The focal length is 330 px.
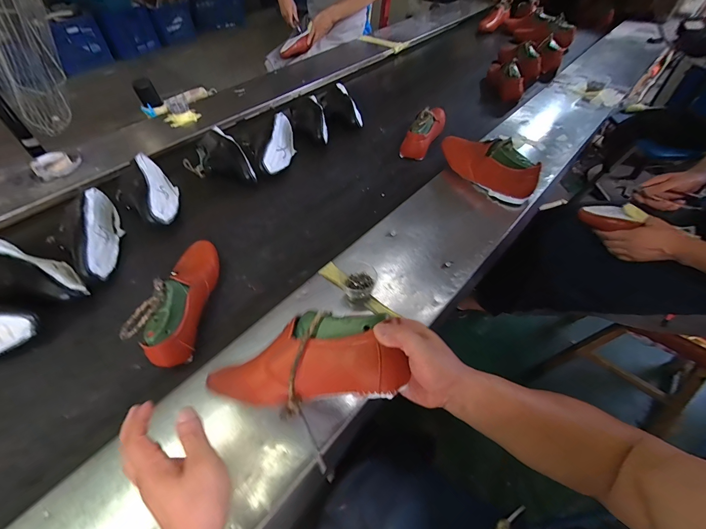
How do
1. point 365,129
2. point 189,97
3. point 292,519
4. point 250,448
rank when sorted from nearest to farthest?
point 292,519, point 250,448, point 365,129, point 189,97

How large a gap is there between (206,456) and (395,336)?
209 mm

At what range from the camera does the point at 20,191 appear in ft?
2.788

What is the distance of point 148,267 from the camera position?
69.9 cm

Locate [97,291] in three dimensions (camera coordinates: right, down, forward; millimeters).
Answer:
(-509, 53, 660)

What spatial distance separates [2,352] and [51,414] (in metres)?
0.154

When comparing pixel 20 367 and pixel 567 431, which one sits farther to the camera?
pixel 20 367

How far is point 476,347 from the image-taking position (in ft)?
4.191

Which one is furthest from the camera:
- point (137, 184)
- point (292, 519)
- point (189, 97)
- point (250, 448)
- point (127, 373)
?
point (189, 97)

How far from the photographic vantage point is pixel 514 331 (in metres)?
1.310

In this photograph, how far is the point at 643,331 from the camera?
0.857 m

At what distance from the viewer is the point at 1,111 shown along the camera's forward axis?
3.152 feet

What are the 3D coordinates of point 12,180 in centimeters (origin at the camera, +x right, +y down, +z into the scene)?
(-88.4, -21.8, 85.9)

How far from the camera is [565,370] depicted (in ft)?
3.946

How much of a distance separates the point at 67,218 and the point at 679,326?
4.673 ft

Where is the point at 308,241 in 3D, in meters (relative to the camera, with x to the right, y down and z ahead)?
(-0.100, -0.050, 0.737)

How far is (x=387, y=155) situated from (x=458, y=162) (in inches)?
10.07

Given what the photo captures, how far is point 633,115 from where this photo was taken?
46.90 inches

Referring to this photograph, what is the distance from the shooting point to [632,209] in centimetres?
82.8

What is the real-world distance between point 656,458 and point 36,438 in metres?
0.788

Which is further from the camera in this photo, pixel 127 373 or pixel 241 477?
pixel 127 373

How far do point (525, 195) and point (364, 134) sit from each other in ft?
1.707

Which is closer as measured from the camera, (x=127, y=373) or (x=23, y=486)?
(x=23, y=486)
